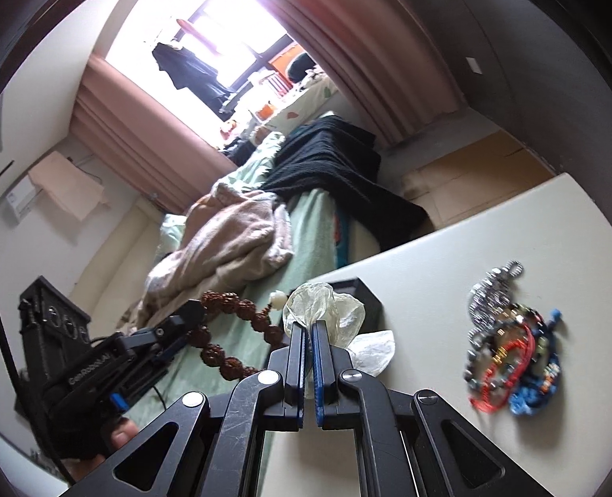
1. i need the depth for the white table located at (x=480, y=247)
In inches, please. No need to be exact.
9 in
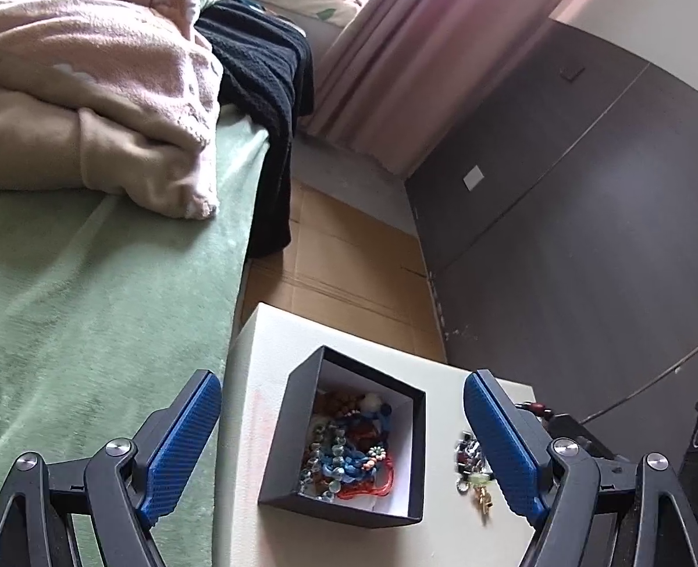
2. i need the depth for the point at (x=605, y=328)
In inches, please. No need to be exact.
28 in
